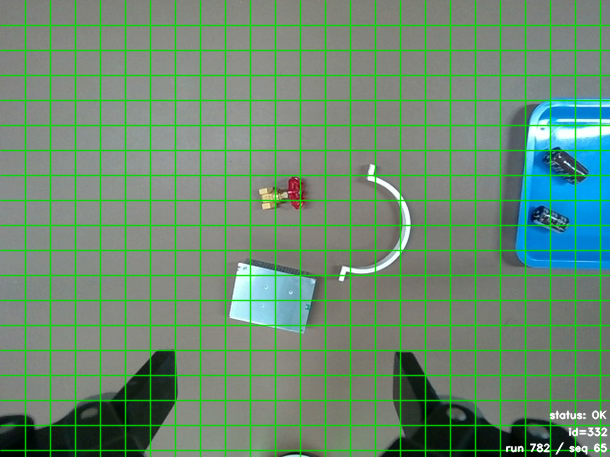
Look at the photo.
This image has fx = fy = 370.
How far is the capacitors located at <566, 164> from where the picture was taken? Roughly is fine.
Around 57 cm

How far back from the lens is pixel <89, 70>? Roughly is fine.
Around 60 cm

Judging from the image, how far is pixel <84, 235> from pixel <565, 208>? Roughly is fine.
Around 82 cm

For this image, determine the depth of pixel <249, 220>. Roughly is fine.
Around 63 cm

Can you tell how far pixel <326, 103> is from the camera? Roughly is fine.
Around 60 cm

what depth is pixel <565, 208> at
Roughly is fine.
Around 61 cm

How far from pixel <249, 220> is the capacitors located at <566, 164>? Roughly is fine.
Around 51 cm

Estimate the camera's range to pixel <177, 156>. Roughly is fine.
Around 62 cm

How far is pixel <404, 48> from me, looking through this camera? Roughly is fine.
Around 58 cm

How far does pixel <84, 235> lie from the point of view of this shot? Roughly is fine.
Around 65 cm

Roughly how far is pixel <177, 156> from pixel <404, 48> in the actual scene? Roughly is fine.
Around 41 cm

